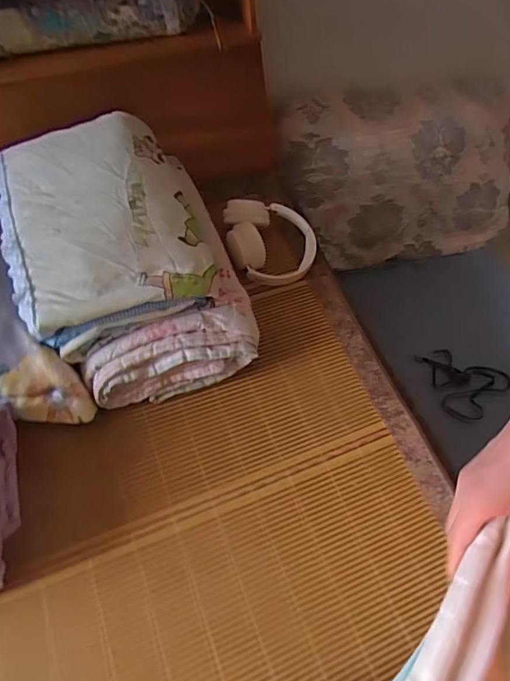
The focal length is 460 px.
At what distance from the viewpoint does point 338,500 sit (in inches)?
26.37

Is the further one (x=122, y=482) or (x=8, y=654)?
(x=122, y=482)

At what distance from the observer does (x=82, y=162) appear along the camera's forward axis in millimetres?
792

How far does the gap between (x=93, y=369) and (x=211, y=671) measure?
0.44m

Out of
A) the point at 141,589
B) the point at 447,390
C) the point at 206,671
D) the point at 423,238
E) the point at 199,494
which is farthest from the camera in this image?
the point at 423,238

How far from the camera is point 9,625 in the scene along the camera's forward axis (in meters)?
0.59

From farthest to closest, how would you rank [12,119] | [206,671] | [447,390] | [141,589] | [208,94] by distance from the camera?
[447,390], [208,94], [12,119], [141,589], [206,671]

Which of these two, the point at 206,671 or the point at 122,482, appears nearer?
the point at 206,671

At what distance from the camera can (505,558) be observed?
0.32 meters

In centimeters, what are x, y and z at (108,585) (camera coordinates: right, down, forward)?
(-18.6, 32.2, 61.8)

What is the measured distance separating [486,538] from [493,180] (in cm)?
122.6

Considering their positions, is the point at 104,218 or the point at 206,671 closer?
the point at 206,671

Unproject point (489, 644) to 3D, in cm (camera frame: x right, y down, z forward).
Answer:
(16.5, 21.4, 29.3)

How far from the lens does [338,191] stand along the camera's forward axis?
1135 mm

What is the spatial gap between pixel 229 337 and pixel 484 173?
965 millimetres

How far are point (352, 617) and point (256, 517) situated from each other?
0.608 ft

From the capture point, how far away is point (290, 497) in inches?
26.60

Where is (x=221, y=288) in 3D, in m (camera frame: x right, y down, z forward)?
(-0.046, -0.078, 0.738)

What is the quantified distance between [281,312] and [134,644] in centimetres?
54.6

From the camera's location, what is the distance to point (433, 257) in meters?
1.36

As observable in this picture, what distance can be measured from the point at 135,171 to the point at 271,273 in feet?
0.93

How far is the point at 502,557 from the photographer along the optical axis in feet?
1.05

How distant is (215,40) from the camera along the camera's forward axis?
2.868ft
